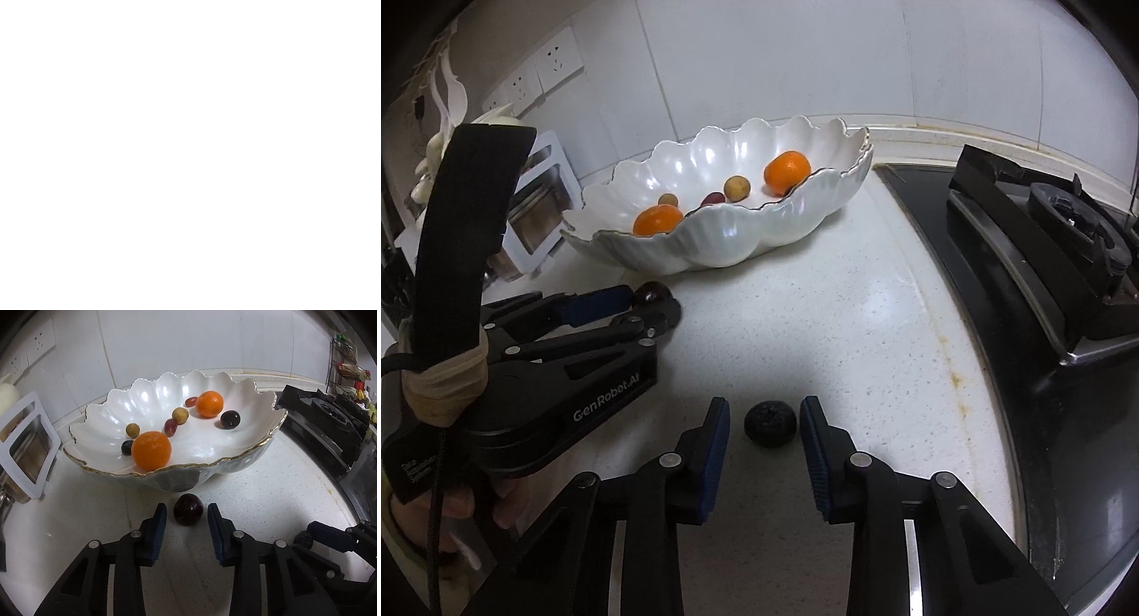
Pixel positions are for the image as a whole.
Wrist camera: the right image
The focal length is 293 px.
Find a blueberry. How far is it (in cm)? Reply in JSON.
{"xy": [771, 423], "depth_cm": 11.8}
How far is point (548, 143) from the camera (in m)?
0.28
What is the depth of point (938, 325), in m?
0.15
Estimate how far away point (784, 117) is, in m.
0.32
